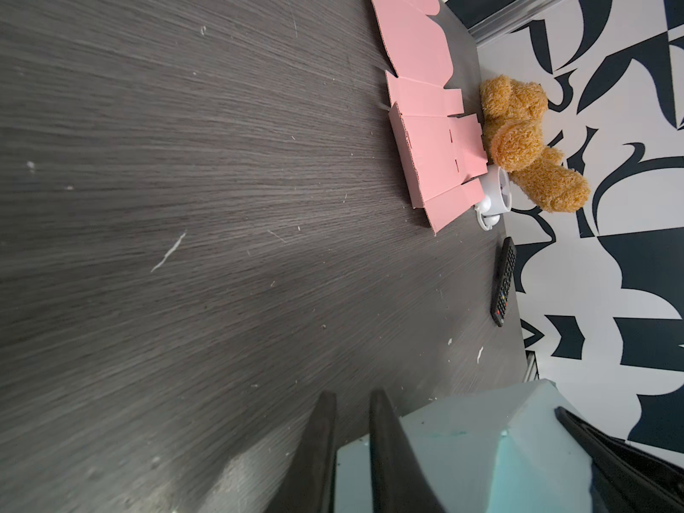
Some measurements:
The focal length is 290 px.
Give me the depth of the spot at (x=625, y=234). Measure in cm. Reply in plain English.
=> The distance from the camera to the spot at (x=625, y=234) is 55.6 cm.
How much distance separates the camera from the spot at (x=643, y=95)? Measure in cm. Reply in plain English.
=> The spot at (x=643, y=95) has a depth from the camera of 50.3 cm.
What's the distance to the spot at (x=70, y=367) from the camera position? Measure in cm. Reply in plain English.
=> In this image, the depth of the spot at (x=70, y=367) is roughly 11.9 cm.
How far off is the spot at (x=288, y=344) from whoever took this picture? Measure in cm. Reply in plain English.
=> The depth at the spot at (x=288, y=344) is 19.4 cm.
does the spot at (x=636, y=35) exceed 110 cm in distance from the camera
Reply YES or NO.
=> NO
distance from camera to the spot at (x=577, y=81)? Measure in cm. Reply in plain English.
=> In this image, the depth of the spot at (x=577, y=81) is roughly 56.2 cm.
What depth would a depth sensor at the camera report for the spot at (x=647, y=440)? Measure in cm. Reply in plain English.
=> The camera sees the spot at (x=647, y=440) at a depth of 59.6 cm.
